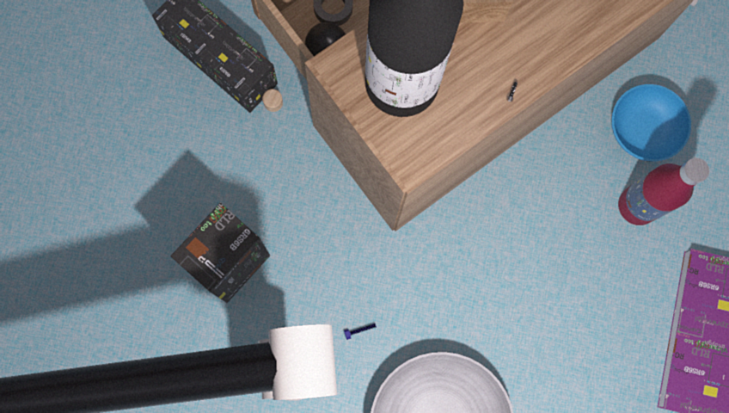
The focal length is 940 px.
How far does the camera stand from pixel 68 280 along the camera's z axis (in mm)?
1324

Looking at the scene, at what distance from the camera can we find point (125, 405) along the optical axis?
0.964 meters

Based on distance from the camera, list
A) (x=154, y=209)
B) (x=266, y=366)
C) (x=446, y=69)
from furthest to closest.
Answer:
(x=154, y=209)
(x=446, y=69)
(x=266, y=366)

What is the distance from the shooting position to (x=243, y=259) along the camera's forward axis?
1184mm

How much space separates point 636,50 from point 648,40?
23mm

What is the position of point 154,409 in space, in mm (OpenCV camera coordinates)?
(-291, 280, 1294)

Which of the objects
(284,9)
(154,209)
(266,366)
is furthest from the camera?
(154,209)

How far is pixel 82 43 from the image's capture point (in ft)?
4.556

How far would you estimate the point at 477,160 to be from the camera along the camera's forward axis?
4.071 ft

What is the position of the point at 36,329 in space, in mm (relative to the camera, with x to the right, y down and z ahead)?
(-460, 173, 1311)

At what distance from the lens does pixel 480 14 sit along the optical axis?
1.089 metres

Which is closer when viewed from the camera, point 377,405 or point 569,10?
point 569,10

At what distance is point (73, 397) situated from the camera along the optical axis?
96.4cm

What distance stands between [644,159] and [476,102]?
365 mm

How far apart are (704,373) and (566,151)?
365 mm

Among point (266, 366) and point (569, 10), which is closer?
point (266, 366)

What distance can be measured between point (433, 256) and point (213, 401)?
369mm

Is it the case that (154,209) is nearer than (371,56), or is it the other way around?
(371,56)

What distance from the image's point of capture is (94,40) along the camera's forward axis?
139.0cm

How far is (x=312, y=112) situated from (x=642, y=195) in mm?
461

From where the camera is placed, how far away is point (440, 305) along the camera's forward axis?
4.355 ft

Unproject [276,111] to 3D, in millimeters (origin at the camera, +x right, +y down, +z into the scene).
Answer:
(-129, -140, 1373)

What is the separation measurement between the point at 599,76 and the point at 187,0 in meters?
0.589
